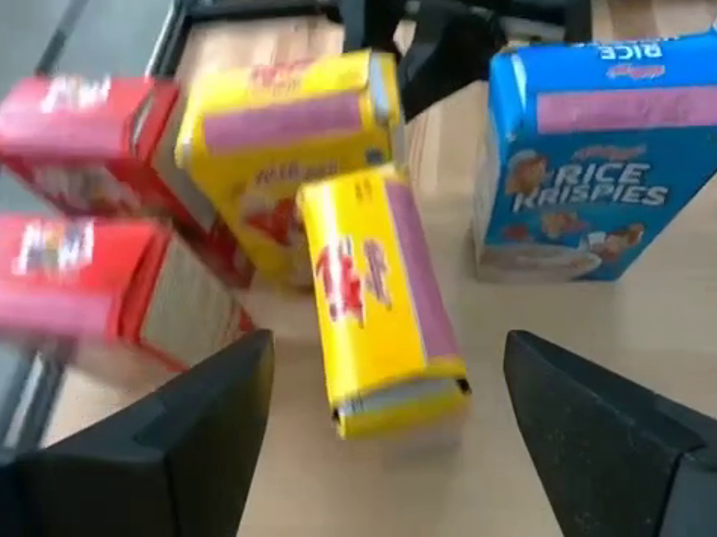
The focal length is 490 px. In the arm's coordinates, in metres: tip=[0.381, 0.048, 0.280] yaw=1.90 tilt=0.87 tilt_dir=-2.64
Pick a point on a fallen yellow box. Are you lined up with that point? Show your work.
Fallen yellow box: at (378, 304)
Where the gripper would land if it went straight down: (405, 378)
Gap right in the picture ≈ -0.006 m
Gap up in the picture ≈ 0.020 m
Picture right, in the arm's axes = (cos(yaw), sin(yaw)) = (cos(1.90), sin(1.90)) = (-0.323, 0.946)
Picture up, in the arm's axes = (-sin(yaw), cos(yaw)) = (-0.946, -0.323)
Move = gap right × picture right + gap up × picture up = -0.006 × (-0.323, 0.946) + 0.020 × (-0.946, -0.323) = (-0.017, -0.012) m
New position = tip + move = (0.381, 0.048) + (-0.017, -0.012) = (0.364, 0.036) m
Distance to move = √((-0.017)² + (-0.012)²) = 0.021 m
Lined up (within 0.02 m)? 0.021 ≥ 0.02, so no
